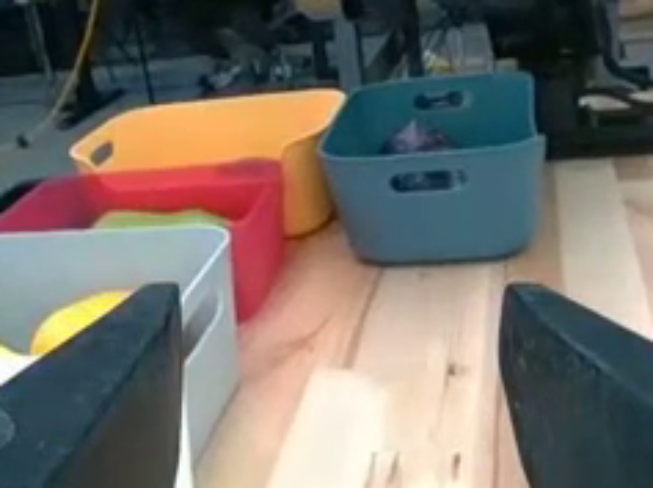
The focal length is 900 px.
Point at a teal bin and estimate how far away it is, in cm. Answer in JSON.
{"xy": [431, 205], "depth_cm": 55.7}
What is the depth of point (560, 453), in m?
0.09
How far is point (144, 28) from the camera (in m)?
3.99
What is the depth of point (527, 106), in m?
0.70
